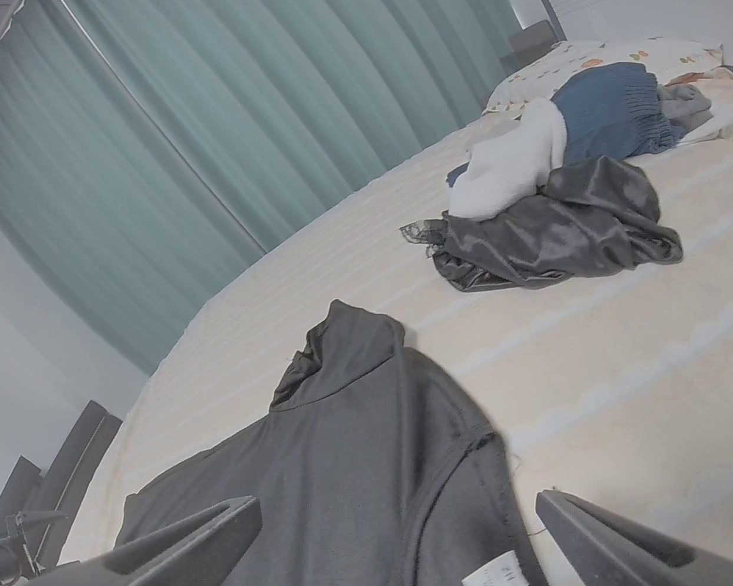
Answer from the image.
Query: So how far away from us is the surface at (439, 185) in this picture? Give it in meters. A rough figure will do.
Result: 0.63 meters
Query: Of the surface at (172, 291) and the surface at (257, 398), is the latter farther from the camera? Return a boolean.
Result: false
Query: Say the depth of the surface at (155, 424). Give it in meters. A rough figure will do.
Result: 0.61 meters
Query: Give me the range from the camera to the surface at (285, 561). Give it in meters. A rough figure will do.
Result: 0.17 meters
